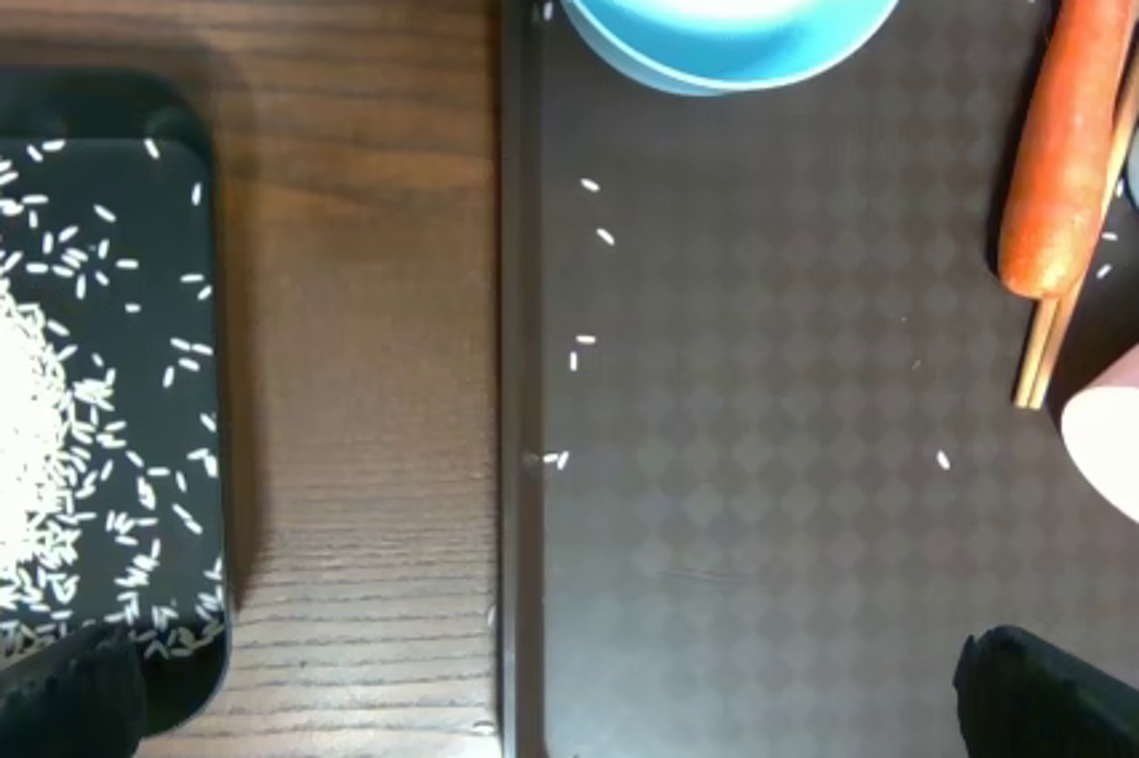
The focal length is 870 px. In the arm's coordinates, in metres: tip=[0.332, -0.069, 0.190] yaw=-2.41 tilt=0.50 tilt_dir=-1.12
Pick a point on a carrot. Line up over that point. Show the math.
Carrot: pixel (1052, 214)
Going straight down, the gripper lands at: (465, 480)
Error right in the image ≈ 0.193 m
Error up in the image ≈ 0.090 m
Image right, in the arm's axes = (cos(yaw), sin(yaw)) = (cos(-2.41), sin(-2.41)) = (-0.744, -0.668)
Image up, in the arm's axes = (-sin(yaw), cos(yaw)) = (0.668, -0.744)
Move = error right × image right + error up × image up = 0.193 × (-0.744, -0.668) + 0.090 × (0.668, -0.744) = (-0.083, -0.196) m
Target = tip + move = (0.332, -0.069) + (-0.083, -0.196) = (0.249, -0.265) m
Distance to move = √((-0.083)² + (-0.196)²) = 0.213 m
Lined up already (within 0.02 m)? 0.213 ≥ 0.02, so no
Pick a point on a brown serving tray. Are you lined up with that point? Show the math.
Brown serving tray: pixel (761, 564)
Going straight down, the gripper lands at: (465, 480)
Error right in the image ≈ 0.102 m
Error up in the image ≈ -0.030 m
Image right, in the arm's axes = (cos(yaw), sin(yaw)) = (cos(-2.41), sin(-2.41)) = (-0.744, -0.668)
Image up, in the arm's axes = (-sin(yaw), cos(yaw)) = (0.668, -0.744)
Move = error right × image right + error up × image up = 0.102 × (-0.744, -0.668) + (-0.030) × (0.668, -0.744) = (-0.096, -0.046) m
Target = tip + move = (0.332, -0.069) + (-0.096, -0.046) = (0.236, -0.115) m
Distance to move = √((-0.096)² + (-0.046)²) = 0.106 m
Lined up (within 0.02 m)? 0.106 ≥ 0.02, so no
